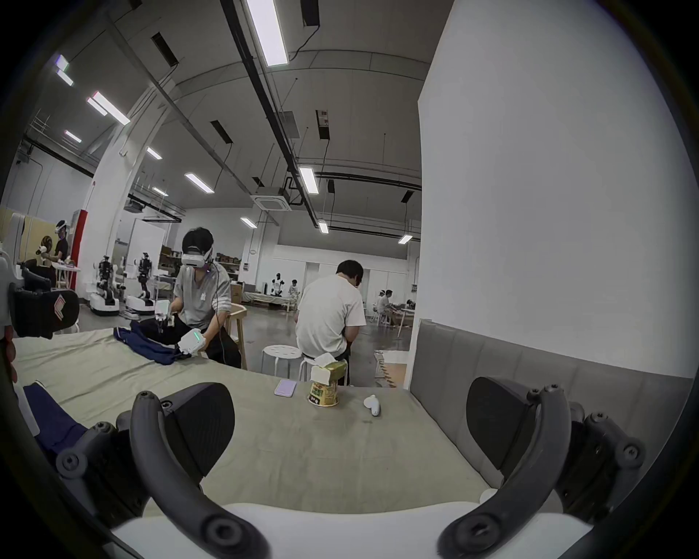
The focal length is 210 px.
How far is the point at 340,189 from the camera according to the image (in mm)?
8268

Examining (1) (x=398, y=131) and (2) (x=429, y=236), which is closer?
(2) (x=429, y=236)

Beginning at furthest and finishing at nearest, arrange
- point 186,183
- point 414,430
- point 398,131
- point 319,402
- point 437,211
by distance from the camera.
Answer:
point 186,183 > point 398,131 > point 437,211 > point 319,402 > point 414,430

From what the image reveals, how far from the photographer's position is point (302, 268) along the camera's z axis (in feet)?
29.22

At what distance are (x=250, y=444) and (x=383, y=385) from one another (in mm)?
1808

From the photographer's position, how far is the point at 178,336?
1.08 m

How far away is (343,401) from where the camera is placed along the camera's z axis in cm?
79.2

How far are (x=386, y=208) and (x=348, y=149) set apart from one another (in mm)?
4152

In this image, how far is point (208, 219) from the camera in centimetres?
873.9

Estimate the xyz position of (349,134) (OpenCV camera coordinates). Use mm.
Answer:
(-10, -4145, 4982)

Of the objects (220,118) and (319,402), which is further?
(220,118)

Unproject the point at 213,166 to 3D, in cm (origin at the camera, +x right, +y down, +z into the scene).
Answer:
(-523.3, -439.6, 607.9)

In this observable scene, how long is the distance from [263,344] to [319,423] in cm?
303.1

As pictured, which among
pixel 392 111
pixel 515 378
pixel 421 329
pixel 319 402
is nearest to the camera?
pixel 515 378

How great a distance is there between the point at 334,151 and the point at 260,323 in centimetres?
557.2

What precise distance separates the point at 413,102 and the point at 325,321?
517.0 cm

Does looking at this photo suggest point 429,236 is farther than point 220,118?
No

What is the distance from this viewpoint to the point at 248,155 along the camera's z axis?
5.91 m

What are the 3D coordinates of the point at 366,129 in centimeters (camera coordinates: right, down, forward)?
(44.7, -411.9, 467.1)

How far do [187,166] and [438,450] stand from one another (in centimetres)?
999.1

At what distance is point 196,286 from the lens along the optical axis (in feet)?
3.72

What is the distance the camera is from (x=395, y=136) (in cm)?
481.5

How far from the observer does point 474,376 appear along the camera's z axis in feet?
1.64
